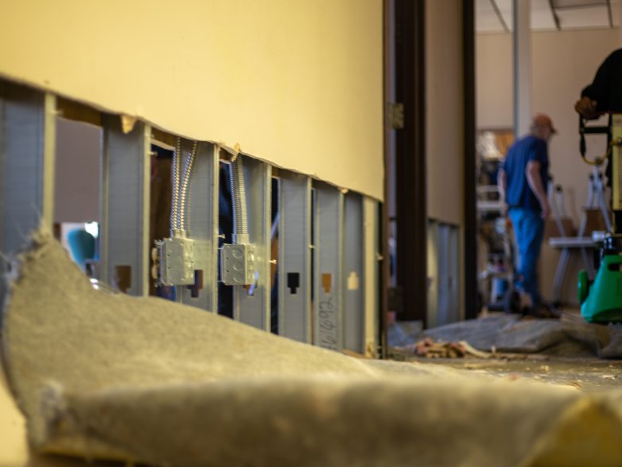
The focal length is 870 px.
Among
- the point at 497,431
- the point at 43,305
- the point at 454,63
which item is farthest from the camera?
the point at 454,63

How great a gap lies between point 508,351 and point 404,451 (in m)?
3.10

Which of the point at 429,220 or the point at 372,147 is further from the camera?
the point at 429,220

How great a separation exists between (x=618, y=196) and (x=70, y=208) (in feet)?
8.79

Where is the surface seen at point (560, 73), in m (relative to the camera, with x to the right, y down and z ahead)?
(3.28, -2.10, 11.48)

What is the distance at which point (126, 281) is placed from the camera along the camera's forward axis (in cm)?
202

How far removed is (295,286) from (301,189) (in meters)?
0.36

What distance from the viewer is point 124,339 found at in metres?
1.59

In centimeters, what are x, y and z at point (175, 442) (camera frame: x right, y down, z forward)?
(-20, 30, 126)

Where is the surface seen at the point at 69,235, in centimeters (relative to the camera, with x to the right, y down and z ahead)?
(-145, 1, 521)

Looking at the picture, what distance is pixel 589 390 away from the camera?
248 centimetres

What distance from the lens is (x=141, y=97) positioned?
2.01m

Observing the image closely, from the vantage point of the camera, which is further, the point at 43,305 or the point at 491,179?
the point at 491,179

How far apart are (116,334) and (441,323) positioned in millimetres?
4534

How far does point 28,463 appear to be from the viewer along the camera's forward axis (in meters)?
1.37

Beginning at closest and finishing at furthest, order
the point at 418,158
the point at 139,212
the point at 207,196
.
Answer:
1. the point at 139,212
2. the point at 207,196
3. the point at 418,158

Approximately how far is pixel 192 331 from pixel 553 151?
998cm

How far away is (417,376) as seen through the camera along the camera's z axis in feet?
6.75

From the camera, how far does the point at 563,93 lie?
11.4 m

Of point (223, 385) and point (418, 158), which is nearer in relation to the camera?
point (223, 385)

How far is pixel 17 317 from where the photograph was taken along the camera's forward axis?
153 centimetres

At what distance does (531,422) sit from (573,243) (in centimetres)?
861

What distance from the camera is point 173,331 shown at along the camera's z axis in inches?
67.0
